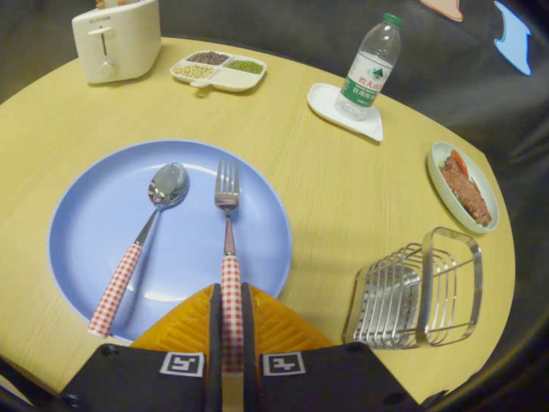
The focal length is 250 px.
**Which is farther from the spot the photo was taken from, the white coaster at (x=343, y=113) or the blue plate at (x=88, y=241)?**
white coaster

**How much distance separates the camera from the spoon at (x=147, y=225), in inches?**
7.7

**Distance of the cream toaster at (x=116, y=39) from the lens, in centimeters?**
23.0

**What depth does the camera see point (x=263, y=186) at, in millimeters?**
234

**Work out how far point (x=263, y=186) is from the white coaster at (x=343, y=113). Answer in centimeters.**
26.0

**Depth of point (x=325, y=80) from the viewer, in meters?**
0.463

